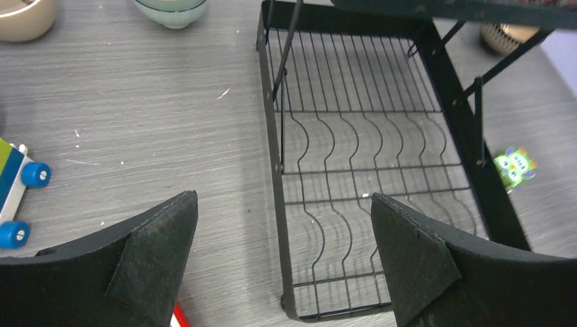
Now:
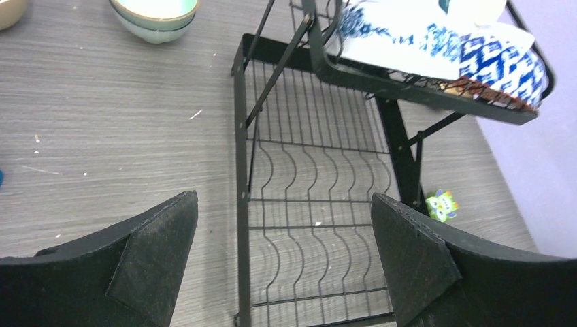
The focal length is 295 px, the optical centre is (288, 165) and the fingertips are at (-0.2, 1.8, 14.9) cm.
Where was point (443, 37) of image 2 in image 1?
out of view
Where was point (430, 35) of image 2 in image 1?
out of view
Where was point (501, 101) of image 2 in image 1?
out of view
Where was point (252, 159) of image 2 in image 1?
[283, 133]
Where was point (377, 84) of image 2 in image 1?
[412, 0]
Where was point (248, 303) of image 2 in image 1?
[291, 284]
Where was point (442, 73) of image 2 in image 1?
out of view
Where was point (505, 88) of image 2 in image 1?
out of view
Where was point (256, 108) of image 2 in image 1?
[279, 73]
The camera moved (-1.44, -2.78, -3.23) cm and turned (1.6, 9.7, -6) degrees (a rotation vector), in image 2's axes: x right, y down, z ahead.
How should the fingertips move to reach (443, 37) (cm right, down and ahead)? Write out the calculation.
Match in image 1: out of view, so can't triangulate
Depth by eye ≈ 20.6 cm
Right of the camera ≈ 11.0 cm
Down from the camera ≈ -9.1 cm
From the fingertips = (right, down, depth) - fingertips = (11.0, -9.1, 20.6) - (-0.2, 1.8, 14.9) = (11.2, -10.9, 5.7) cm
Between the fingers? no
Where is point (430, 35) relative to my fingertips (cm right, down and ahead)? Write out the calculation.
Match in image 1: out of view, so can't triangulate
Depth by eye ≈ 20.2 cm
Right of the camera = (x - centre x) * depth / focal length = (430 - 288) * 20.2 / 295 = 9.7 cm
Down from the camera = (y - centre y) * depth / focal length = (35 - 165) * 20.2 / 295 = -8.9 cm
From the fingertips = (right, down, depth) - fingertips = (9.7, -8.9, 20.2) - (-0.2, 1.8, 14.9) = (9.9, -10.7, 5.3) cm
Between the fingers? no
